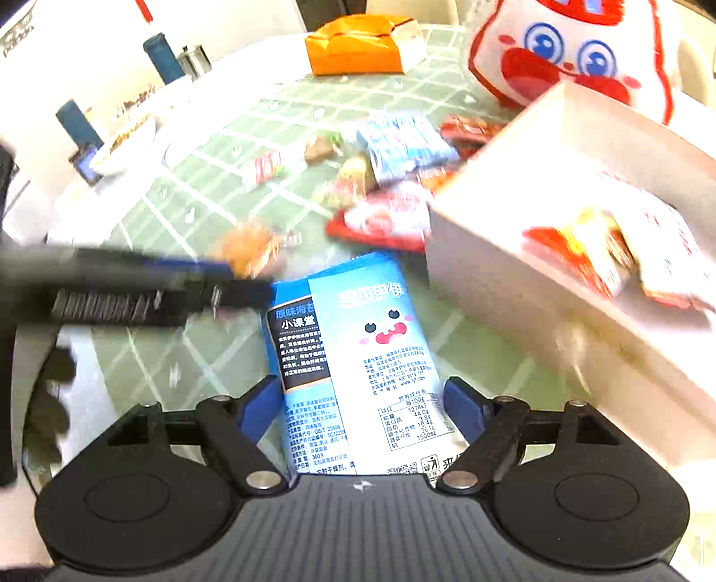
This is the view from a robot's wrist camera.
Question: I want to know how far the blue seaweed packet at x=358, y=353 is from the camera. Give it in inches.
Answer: 5.4 in

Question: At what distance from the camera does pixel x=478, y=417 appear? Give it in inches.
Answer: 3.7 in

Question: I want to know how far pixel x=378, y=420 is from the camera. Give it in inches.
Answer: 4.9 in

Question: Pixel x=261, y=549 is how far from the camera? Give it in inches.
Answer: 1.5 in

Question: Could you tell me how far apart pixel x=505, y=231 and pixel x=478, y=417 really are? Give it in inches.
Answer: 5.7 in

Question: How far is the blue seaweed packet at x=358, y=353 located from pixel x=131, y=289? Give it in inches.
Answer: 3.6 in

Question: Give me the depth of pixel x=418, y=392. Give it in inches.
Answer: 5.1 in

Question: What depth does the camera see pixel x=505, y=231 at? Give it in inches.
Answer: 7.8 in

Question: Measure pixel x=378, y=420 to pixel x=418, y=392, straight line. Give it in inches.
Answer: 0.8 in

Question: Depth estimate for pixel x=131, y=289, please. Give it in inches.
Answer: 3.5 in

